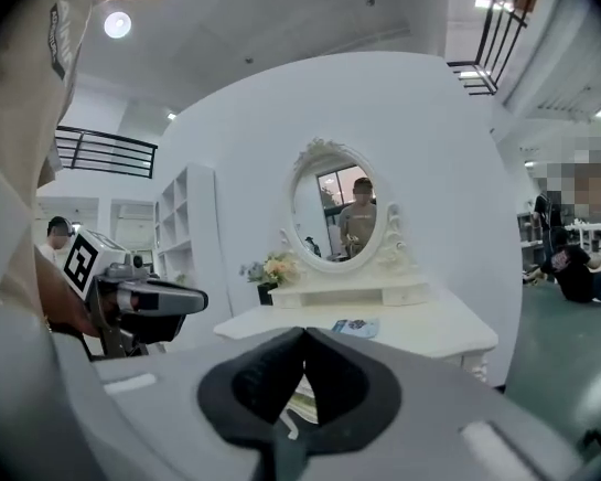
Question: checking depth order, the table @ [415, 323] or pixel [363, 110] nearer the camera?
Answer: the table @ [415, 323]

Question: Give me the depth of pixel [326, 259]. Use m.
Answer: about 0.892 m

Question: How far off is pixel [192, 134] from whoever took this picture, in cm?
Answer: about 169.7 cm

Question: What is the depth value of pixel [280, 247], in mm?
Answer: about 1023 mm

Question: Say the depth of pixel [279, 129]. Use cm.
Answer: about 102.9 cm

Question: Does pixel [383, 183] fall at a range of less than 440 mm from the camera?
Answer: no

